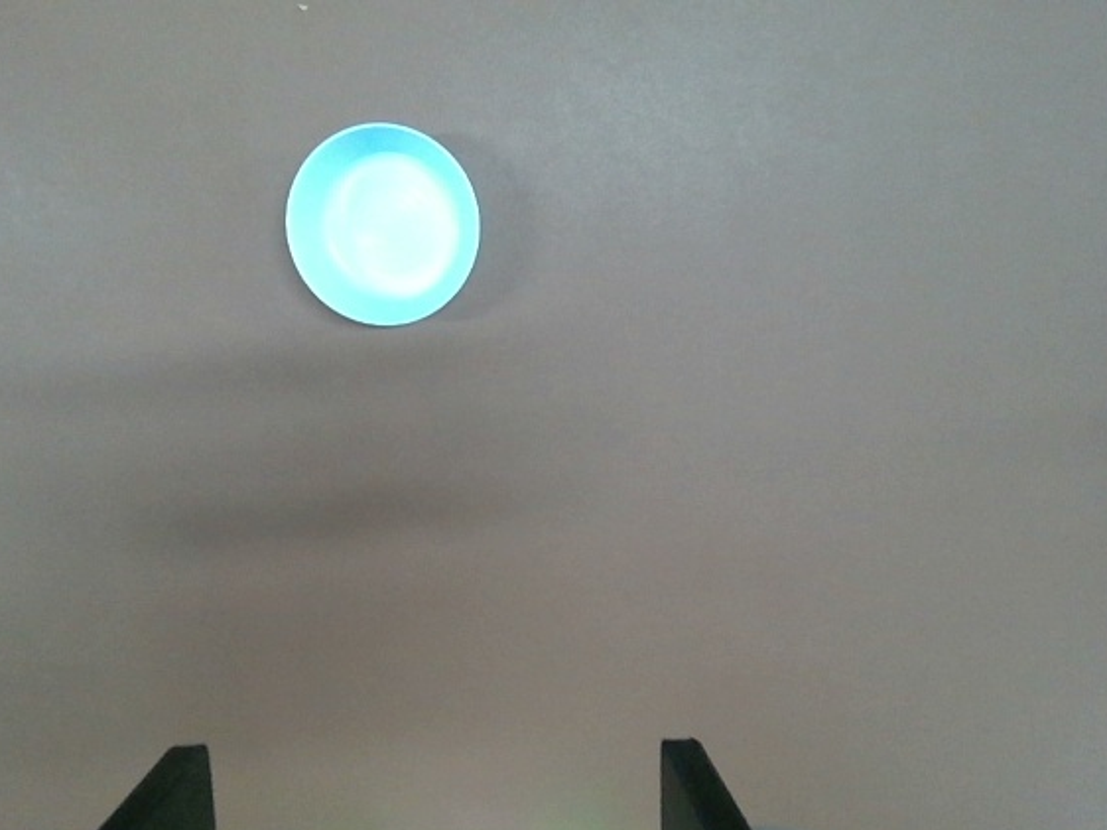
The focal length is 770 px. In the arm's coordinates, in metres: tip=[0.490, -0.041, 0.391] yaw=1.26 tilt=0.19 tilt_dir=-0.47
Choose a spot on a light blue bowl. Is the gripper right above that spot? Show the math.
Light blue bowl: pixel (385, 206)
Spot straight below the gripper: (482, 394)
Error right in the image ≈ -0.062 m
Error up in the image ≈ 0.127 m
Image right, in the arm's axes = (cos(yaw), sin(yaw)) = (cos(1.26), sin(1.26)) = (0.306, 0.952)
Image up, in the arm's axes = (-sin(yaw), cos(yaw)) = (-0.952, 0.306)
Move = error right × image right + error up × image up = -0.062 × (0.306, 0.952) + 0.127 × (-0.952, 0.306) = (-0.140, -0.020) m
Target = tip + move = (0.490, -0.041) + (-0.140, -0.020) = (0.350, -0.061) m
Length of the move = √((-0.140)² + (-0.020)²) = 0.141 m
Lined up (within 0.02 m)? 0.141 ≥ 0.02, so no
